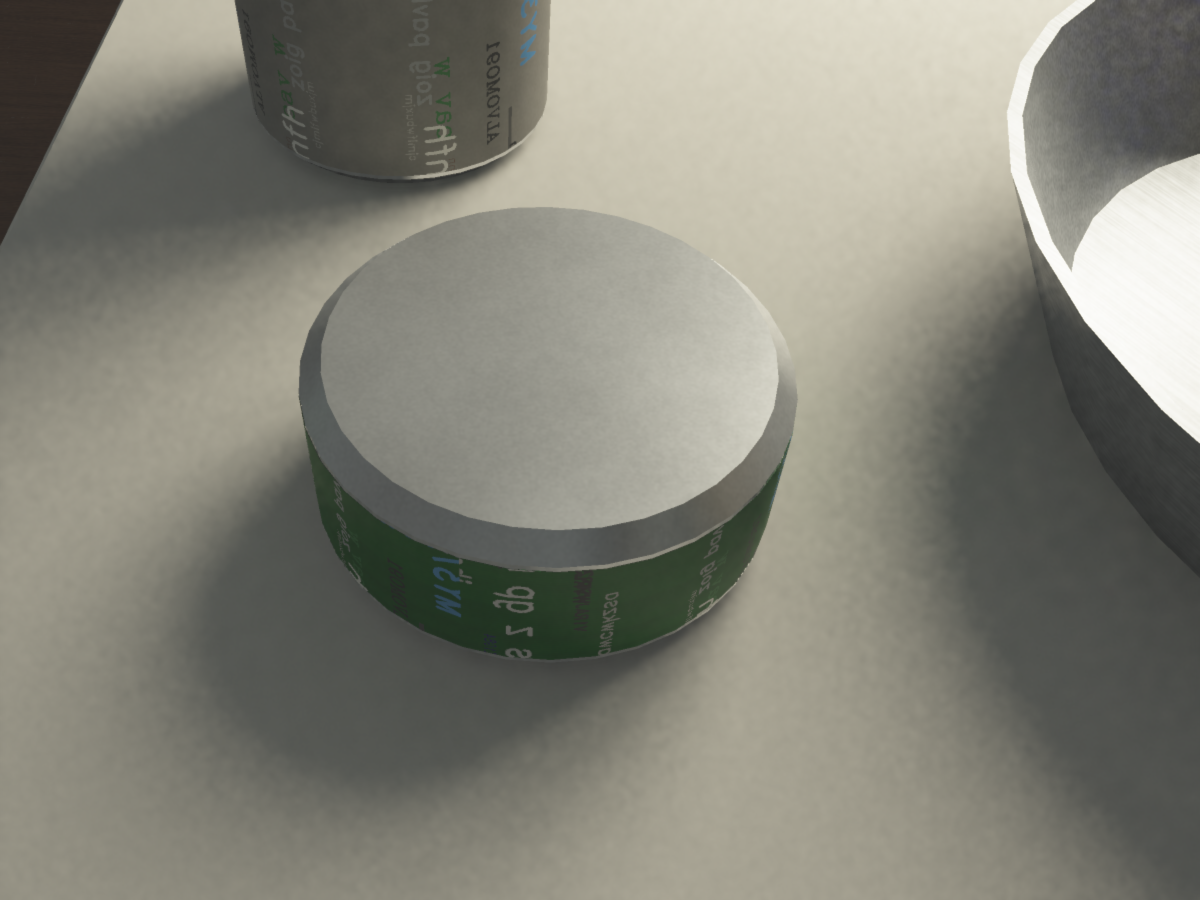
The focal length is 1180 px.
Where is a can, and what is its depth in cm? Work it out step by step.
Pixel: (545, 431)
Opposite edges: (309, 453), (795, 413)
Apparent size = √((795 - 309)² + (453 - 413)²) = 488 px
Actual size ≈ 8.0 cm
Depth = focal length · actual size / apparent size = 1180 · 8.0 / 488 = 19.3 cm
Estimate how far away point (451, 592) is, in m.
0.184
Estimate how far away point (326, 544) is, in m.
0.213
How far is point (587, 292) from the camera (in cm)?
21.0
